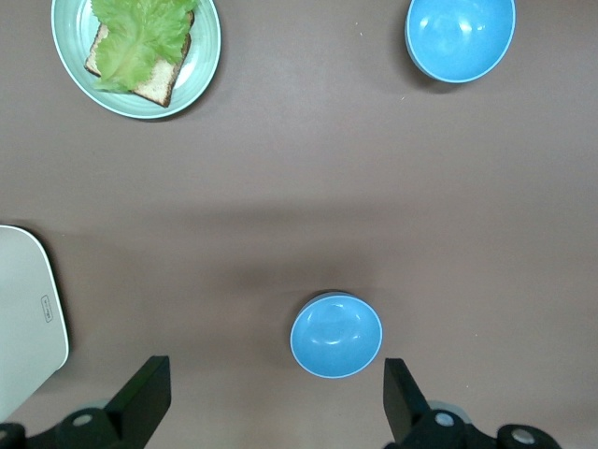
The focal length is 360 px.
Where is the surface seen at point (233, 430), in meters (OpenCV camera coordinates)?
(-0.117, 0.344, 0.613)

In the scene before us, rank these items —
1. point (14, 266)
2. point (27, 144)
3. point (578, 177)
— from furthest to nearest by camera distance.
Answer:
point (578, 177) > point (27, 144) > point (14, 266)

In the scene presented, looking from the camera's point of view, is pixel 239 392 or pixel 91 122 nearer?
pixel 91 122

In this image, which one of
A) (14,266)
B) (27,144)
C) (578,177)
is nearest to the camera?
(14,266)

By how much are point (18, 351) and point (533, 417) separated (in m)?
0.805

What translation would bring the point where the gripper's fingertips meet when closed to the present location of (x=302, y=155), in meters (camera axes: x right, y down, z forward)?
(0.011, -0.165, 0.348)

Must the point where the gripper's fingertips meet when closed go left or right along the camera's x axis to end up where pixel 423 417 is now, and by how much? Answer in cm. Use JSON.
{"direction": "right", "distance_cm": 4.7}

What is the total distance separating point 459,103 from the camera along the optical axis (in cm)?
50.7

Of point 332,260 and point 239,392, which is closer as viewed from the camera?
point 332,260

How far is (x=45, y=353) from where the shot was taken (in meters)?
0.487

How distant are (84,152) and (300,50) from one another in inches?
12.80

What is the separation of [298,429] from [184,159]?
0.483 meters

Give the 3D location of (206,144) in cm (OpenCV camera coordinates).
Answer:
(-13.3, -11.6, 50.1)

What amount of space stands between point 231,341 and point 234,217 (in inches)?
7.92

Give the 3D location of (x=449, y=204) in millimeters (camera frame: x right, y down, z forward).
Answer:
(221, -36, 539)

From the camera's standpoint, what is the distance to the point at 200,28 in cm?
46.4

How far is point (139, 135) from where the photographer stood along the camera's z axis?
493 millimetres

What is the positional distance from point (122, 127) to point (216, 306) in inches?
11.35

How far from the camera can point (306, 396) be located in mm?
603

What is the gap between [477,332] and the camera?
0.593 m

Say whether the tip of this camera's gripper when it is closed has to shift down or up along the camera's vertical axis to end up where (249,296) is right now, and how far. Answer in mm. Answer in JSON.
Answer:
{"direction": "down", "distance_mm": 43}

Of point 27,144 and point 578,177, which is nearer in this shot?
point 27,144

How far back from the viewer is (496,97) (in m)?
0.507

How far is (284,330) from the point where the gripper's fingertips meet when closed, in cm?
42.0

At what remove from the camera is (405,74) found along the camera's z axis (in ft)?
1.621

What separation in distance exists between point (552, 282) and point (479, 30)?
40.3 cm

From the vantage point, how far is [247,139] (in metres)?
0.503
